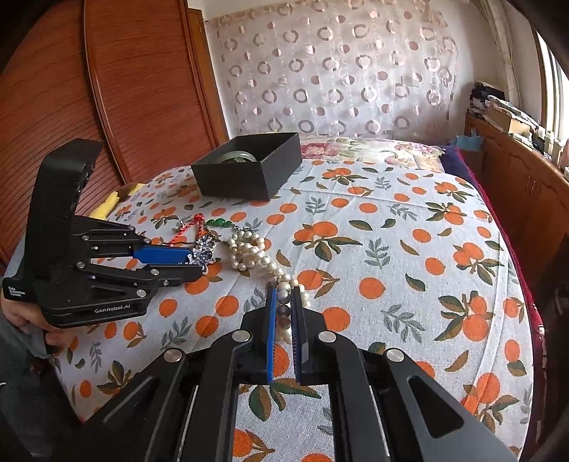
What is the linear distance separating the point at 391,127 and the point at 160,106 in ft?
6.132

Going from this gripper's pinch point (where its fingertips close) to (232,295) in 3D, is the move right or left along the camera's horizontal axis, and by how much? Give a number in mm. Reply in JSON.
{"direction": "left", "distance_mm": 45}

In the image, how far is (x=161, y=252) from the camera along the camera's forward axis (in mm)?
180

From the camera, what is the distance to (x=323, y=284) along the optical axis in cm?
17.4

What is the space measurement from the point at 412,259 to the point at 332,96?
80.24 inches

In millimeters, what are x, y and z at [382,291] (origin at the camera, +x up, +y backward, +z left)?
(-41, -157, -79)

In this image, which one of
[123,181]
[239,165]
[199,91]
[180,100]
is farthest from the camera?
[199,91]

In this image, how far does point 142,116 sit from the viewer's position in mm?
787

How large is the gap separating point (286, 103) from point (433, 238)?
2.144 metres

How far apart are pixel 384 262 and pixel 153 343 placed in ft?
0.704

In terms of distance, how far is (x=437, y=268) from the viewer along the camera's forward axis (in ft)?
0.524

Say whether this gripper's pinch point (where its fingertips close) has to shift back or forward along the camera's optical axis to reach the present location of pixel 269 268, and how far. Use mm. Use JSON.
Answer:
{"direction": "forward", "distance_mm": 61}

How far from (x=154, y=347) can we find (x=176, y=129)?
1242mm

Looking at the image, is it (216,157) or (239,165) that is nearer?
(239,165)

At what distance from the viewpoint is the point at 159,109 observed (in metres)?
0.873

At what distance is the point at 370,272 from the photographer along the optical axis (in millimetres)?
174

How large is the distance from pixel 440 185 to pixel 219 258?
315 mm

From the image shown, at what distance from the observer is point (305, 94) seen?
1.734 meters

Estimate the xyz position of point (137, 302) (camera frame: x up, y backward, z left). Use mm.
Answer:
(-42, -118, 97)

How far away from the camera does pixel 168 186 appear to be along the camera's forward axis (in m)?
0.409

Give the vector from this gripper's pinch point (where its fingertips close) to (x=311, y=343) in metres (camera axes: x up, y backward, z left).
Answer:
(-0.004, 0.051, -0.010)

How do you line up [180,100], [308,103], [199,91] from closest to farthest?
[180,100] → [199,91] → [308,103]

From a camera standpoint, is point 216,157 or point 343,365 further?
point 216,157

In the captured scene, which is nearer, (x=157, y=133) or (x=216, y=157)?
(x=216, y=157)

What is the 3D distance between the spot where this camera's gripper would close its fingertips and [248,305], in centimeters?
5.3

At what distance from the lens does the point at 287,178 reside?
1.038 feet

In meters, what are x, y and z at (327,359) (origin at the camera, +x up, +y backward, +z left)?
(-0.045, -0.072, -0.016)
